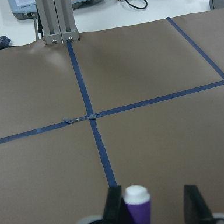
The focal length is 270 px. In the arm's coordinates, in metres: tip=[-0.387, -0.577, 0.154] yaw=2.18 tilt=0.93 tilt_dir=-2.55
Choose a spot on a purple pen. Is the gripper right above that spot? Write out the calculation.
Purple pen: pixel (136, 213)
Where the gripper would land: (152, 201)
Gap right in the picture ≈ -0.010 m
Gap up in the picture ≈ -0.013 m
Picture right, in the arm's axes = (cos(yaw), sin(yaw)) = (cos(2.18), sin(2.18)) = (-0.572, 0.820)
Picture up, in the arm's axes = (-sin(yaw), cos(yaw)) = (-0.820, -0.572)
Move = gap right × picture right + gap up × picture up = -0.010 × (-0.572, 0.820) + (-0.013) × (-0.820, -0.572) = (0.016, -0.001) m
New position = tip + move = (-0.387, -0.577) + (0.016, -0.001) = (-0.371, -0.578) m
Distance to move = √(0.016² + (-0.001)²) = 0.016 m
Lined up (within 0.02 m)? 0.016 < 0.02, so yes
